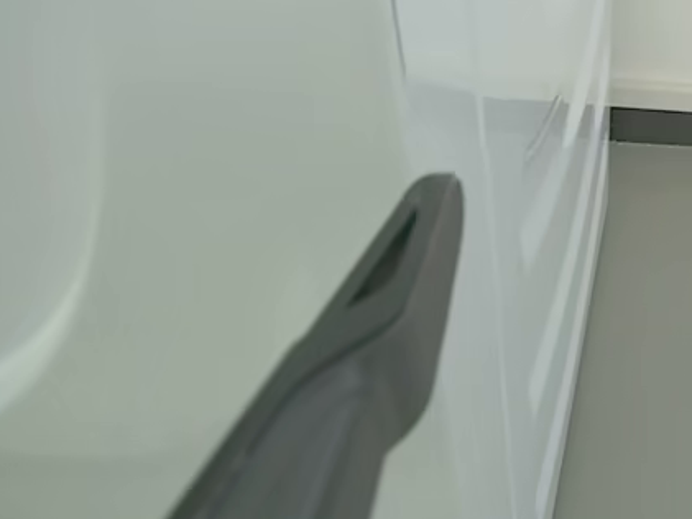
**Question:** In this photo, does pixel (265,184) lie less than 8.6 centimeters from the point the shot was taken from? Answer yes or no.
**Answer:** no

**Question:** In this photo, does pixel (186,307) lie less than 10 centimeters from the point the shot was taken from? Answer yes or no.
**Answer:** no

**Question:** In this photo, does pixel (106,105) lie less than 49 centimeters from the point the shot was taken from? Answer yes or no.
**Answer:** yes

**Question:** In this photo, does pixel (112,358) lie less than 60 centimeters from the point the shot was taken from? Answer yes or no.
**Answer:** yes

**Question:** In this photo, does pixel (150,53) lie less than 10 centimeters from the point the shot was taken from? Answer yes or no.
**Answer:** no

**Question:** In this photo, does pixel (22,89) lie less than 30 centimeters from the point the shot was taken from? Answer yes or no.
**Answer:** yes

